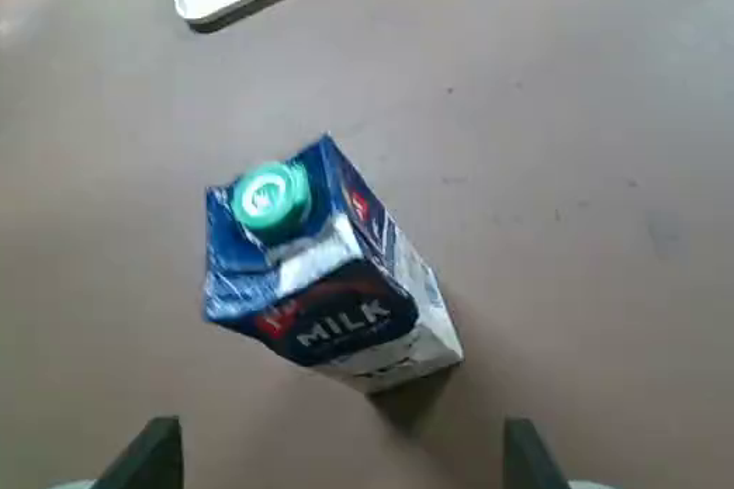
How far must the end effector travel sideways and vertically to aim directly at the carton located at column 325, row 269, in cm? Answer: 1.1 centimetres to the left and 3.6 centimetres up to line up with the carton.
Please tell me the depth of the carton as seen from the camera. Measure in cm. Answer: 20.0 centimetres or so.
